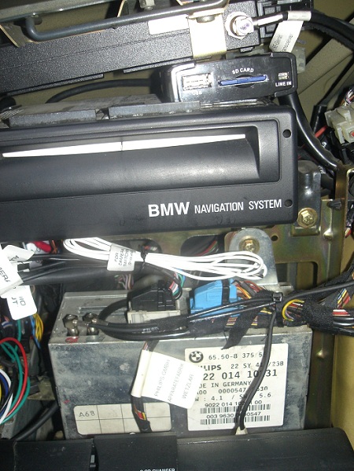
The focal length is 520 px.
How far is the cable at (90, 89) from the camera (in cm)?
32.5
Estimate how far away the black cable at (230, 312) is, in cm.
29.0
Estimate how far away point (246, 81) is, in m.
0.271
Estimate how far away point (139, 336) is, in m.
0.304
